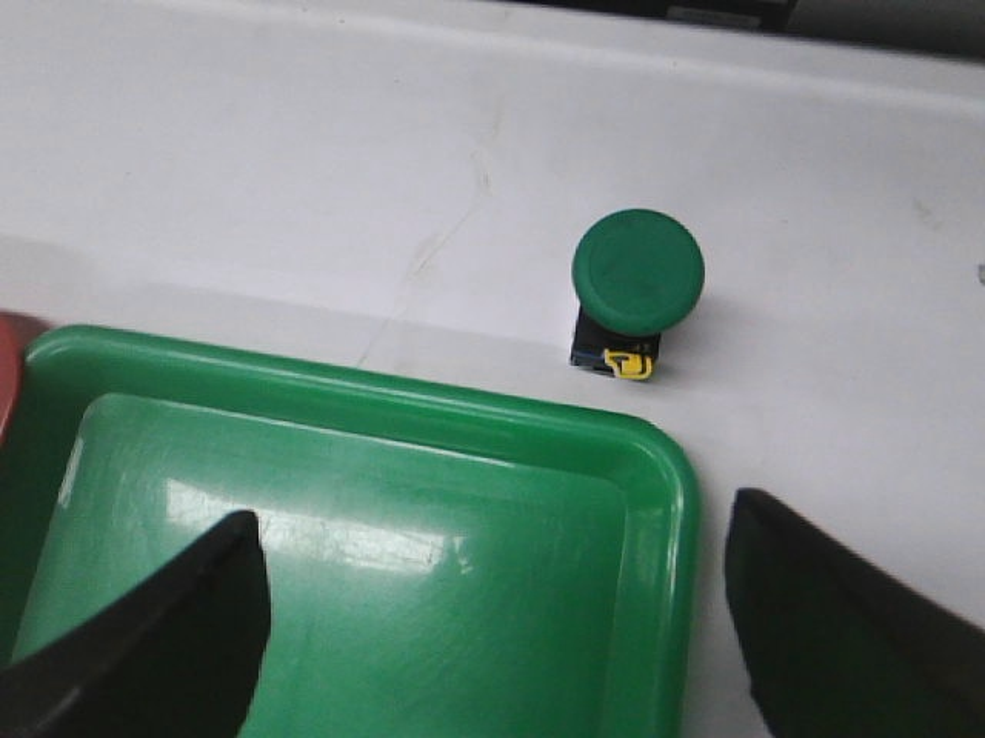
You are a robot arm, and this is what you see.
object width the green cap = 4 cm.
